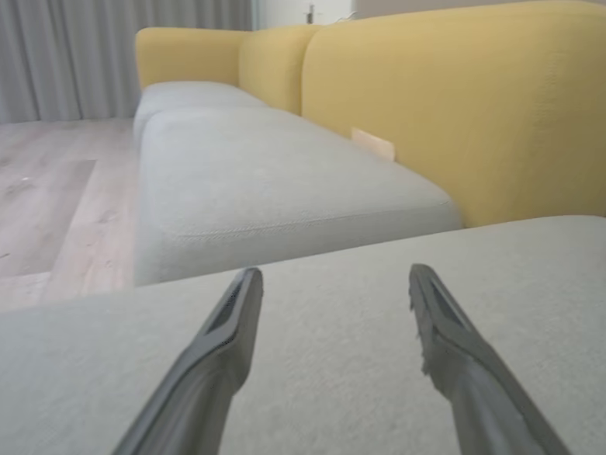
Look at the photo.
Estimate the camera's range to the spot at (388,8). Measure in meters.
1.48 m
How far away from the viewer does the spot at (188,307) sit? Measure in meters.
0.31 m
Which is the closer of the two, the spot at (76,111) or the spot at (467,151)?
The spot at (467,151)
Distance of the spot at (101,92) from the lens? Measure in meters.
3.32 m
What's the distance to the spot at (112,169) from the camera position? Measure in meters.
1.98 m
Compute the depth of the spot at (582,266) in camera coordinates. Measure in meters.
0.37 m
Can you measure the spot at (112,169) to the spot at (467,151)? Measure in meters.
1.79 m
